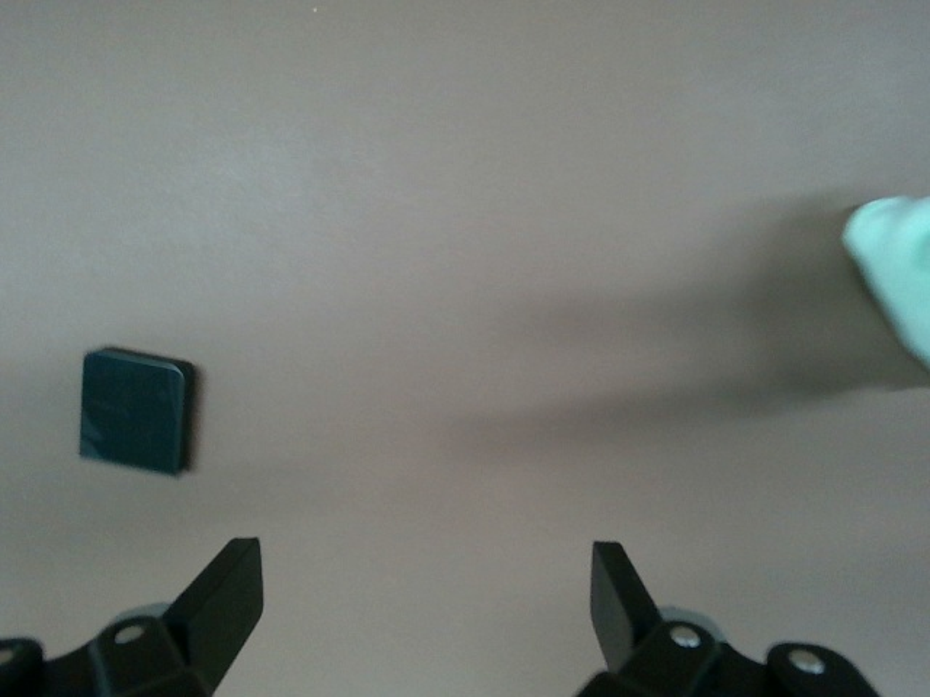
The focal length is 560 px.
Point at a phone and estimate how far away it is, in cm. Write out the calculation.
Position in the image: (134, 410)
Endpoints: (131, 466), (142, 353)
Span in pixels = sqrt((142 - 131)^2 + (466 - 353)^2) = 114 px
Physical span: about 8.2 cm
Distance = focal length * physical span / span in pixels = 560 * 8.2 / 114 = 40.3 cm
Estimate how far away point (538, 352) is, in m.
0.380
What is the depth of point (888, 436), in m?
0.378
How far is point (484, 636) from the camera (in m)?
0.419
